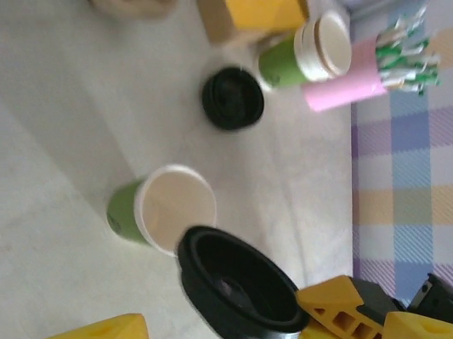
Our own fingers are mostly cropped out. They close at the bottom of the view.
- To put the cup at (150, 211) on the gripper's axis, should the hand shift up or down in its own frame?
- Down
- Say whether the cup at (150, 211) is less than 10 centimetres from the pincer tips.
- No
